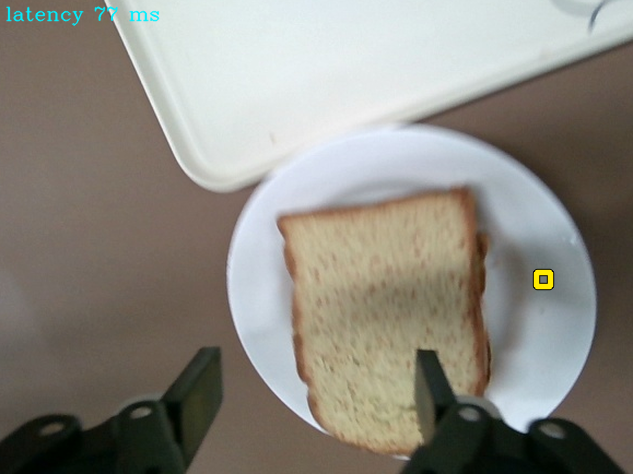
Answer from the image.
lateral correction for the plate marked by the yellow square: Right
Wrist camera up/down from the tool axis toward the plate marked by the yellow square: Up
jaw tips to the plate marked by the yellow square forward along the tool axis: 0.082 m
